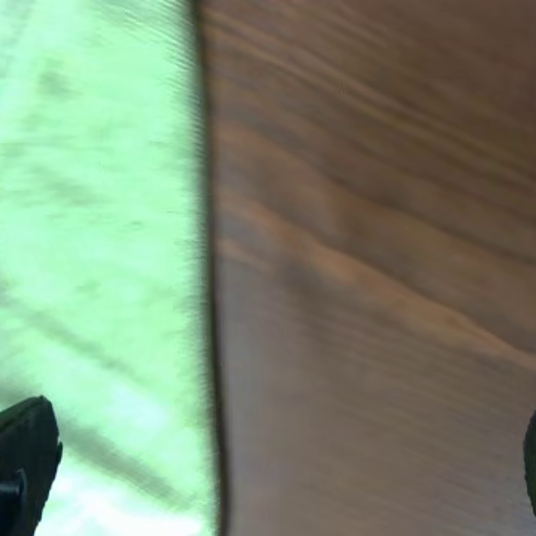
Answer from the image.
- Does aligning the hand with the lime-green cloth at <12, 233> involve moving right? (Y/N)
= N.
- How far forward must the end effector still travel before its fingertips draw even with the lime-green cloth at <12, 233> (metres)? Just the number.
= 0.117
